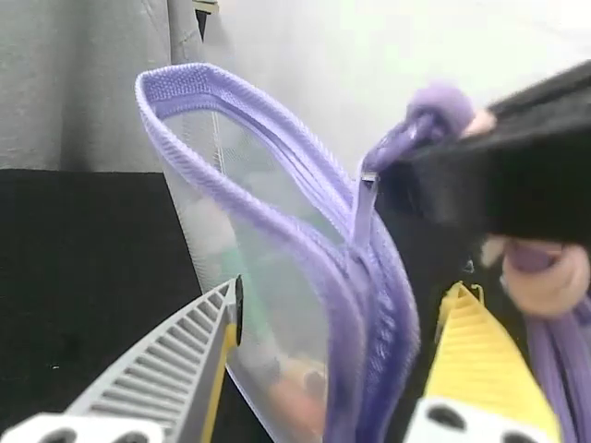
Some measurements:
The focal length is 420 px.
| point column 114, row 112 distance from lens | 52.3 cm. |
| real distance point column 106, row 158 to point column 185, row 340 | 49.5 cm. |
| 3D dist point column 79, row 107 to point column 87, row 365 | 32.0 cm. |
| point column 106, row 158/point column 84, row 272 farther from lens | Point column 106, row 158. |
| camera depth of point column 87, row 365 | 31.1 cm. |
| point column 185, row 340 depth (from camera) | 10.4 cm. |
